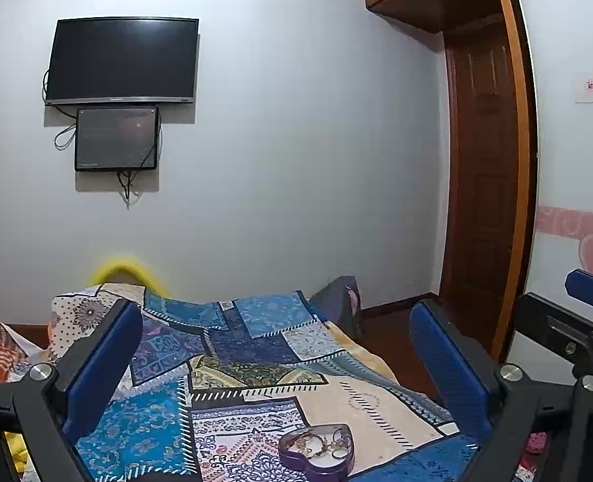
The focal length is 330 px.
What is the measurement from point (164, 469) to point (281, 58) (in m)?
1.76

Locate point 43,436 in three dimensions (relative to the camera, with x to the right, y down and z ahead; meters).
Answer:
(-0.055, 0.046, 0.048)

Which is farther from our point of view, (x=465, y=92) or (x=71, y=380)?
(x=465, y=92)

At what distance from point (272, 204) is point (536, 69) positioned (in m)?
1.40

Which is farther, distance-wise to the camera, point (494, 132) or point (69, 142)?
point (494, 132)

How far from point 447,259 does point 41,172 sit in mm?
2510

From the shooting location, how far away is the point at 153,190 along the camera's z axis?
1.42 metres

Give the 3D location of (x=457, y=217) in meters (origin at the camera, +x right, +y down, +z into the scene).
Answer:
(1.106, -0.141, 2.069)

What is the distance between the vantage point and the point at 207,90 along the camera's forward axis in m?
1.43

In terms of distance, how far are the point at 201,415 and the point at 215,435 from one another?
0.04 meters

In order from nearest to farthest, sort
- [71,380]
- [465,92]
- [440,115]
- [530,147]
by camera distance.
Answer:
1. [71,380]
2. [530,147]
3. [465,92]
4. [440,115]

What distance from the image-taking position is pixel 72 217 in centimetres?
127.6

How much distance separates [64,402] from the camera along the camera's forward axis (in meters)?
0.07

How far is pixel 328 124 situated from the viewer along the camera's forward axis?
5.687ft

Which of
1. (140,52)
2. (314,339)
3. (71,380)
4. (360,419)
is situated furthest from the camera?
(140,52)

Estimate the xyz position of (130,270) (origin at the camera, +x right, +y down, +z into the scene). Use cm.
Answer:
(-78.3, 15.3, 142.1)

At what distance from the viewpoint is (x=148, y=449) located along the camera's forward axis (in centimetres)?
33.6

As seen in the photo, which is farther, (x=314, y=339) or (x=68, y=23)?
(x=68, y=23)

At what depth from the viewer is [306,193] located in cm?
175.6

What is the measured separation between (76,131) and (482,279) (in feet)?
7.86

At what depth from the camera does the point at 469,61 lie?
1.76 m

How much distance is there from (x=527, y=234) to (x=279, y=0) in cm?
168.4

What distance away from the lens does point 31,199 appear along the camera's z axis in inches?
45.95
